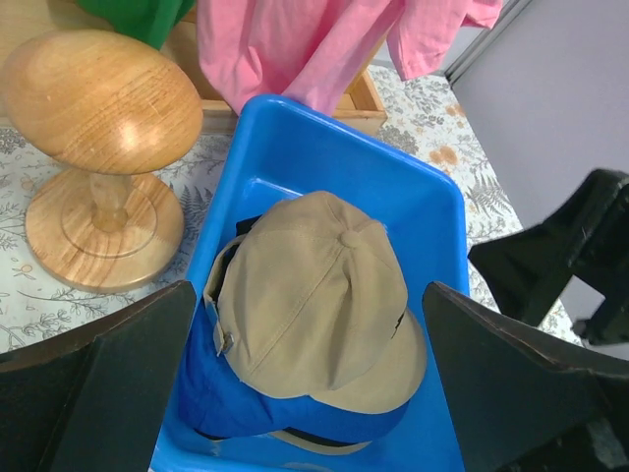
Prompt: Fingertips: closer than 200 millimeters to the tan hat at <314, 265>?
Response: Yes

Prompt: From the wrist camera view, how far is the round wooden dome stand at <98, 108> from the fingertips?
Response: 182 millimeters

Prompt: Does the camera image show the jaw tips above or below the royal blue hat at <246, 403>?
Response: Above

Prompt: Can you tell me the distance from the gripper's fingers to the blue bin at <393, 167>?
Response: 394 millimeters

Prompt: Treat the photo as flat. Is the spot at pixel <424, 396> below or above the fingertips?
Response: Below

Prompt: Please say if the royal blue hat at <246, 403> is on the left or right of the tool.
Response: Left

